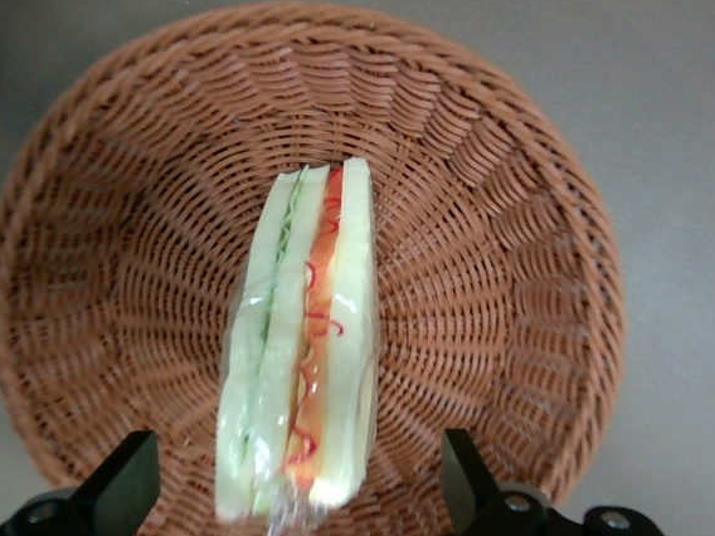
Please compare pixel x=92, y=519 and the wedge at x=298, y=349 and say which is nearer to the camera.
Pixel x=92, y=519
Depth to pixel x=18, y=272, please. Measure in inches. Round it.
9 in
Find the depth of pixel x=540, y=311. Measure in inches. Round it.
10 in
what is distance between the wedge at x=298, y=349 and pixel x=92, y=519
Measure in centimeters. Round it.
8 cm
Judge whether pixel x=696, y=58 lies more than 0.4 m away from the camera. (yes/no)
No
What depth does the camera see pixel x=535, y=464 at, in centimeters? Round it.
24 cm
